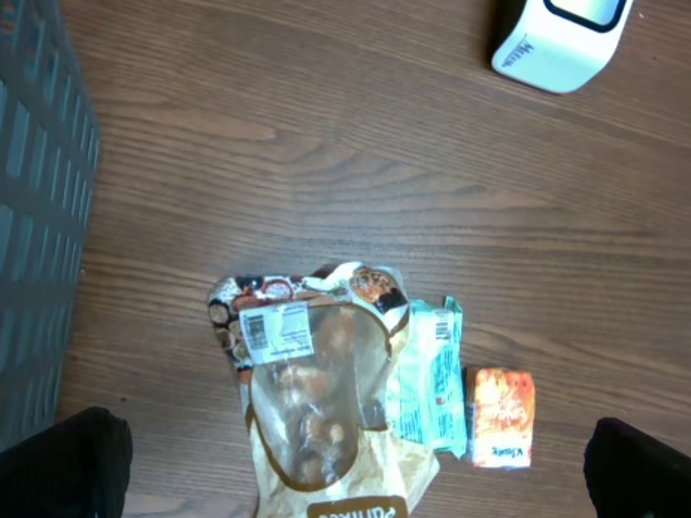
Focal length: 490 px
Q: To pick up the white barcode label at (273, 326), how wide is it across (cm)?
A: 4.7 centimetres.
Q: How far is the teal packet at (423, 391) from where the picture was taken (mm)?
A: 374 millimetres.
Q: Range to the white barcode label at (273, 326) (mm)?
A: 341 millimetres.
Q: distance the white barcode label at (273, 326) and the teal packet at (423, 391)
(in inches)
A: 5.0 inches.
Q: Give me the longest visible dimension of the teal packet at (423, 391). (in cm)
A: 10.9 centimetres.
